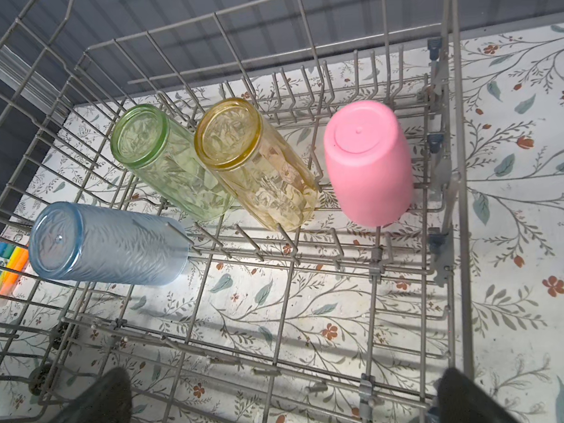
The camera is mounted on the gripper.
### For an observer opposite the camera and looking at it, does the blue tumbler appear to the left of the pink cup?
no

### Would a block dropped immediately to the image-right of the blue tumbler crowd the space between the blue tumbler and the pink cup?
yes

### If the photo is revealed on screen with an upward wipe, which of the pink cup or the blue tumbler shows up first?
the blue tumbler

